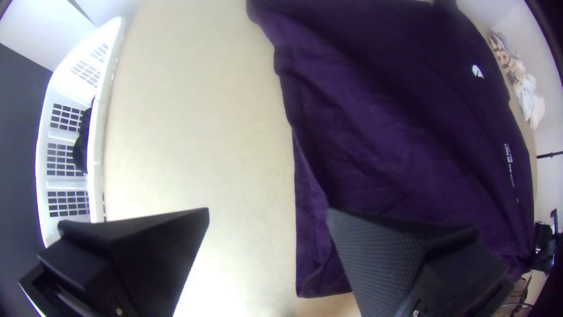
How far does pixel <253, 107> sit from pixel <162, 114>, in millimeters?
128 millimeters

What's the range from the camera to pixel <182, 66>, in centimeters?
25.1 centimeters

